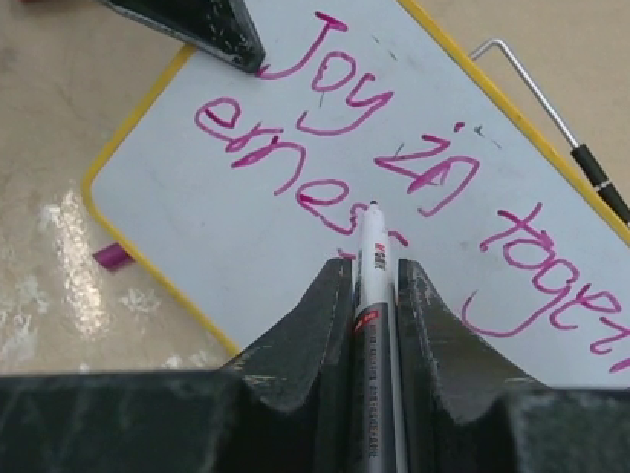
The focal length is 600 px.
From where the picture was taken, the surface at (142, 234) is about thirteen inches away.
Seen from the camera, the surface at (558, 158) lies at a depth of eleven inches.
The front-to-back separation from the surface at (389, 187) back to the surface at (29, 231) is five inches.
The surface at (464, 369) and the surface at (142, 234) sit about eleven inches from each other.
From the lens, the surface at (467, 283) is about twelve inches away.
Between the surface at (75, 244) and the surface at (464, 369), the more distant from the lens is the surface at (75, 244).
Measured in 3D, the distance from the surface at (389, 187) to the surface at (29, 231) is ten inches.
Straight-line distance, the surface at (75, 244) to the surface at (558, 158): twelve inches.
